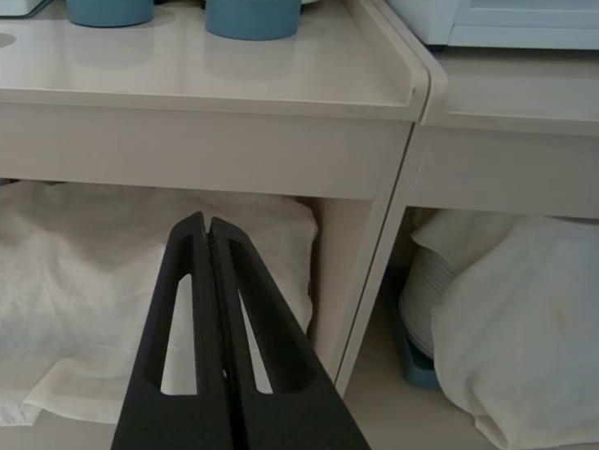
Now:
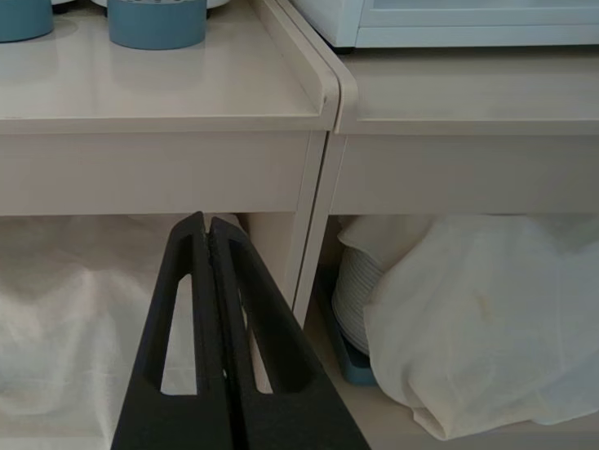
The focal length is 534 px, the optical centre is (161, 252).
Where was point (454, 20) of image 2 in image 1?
[554, 22]
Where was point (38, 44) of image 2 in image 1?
[138, 30]
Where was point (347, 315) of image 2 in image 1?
[413, 315]
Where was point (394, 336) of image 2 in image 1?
[462, 340]
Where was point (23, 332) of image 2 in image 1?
[98, 300]
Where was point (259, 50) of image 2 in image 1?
[350, 44]
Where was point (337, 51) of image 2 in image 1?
[429, 47]
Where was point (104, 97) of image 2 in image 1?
[199, 79]
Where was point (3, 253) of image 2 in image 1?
[86, 225]
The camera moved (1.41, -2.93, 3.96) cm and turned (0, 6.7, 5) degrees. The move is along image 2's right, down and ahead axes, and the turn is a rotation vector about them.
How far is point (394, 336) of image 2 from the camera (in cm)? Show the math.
Match in image 1: (462, 340)
Lens distortion: small
Without the rotation = (462, 340) rotated by (0, -6.7, -5) degrees = (391, 313)
Parallax in y = 313 - 336 = -23 px
Pixels from centre = 313 - 252 = 61 px
Depth = (focal length * move down - pixels from centre * move ahead) / parallax = (534 * (-2.93) - 61 * 3.96) / (-23) = (-1564.62 - 241.56) / (-23) = -1806.18 / (-23) = 78.5 cm
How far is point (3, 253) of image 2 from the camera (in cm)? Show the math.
Match in image 1: (86, 225)
Lens distortion: small
Without the rotation = (86, 225) rotated by (0, -6.7, -5) degrees = (19, 234)
Parallax in y = 234 - 253 = -19 px
Pixels from centre = 234 - 252 = -18 px
Depth = (focal length * move down - pixels from centre * move ahead) / parallax = (534 * (-2.93) - (-18) * 3.96) / (-19) = (-1564.62 - (-71.28)) / (-19) = -1493.34 / (-19) = 78.6 cm
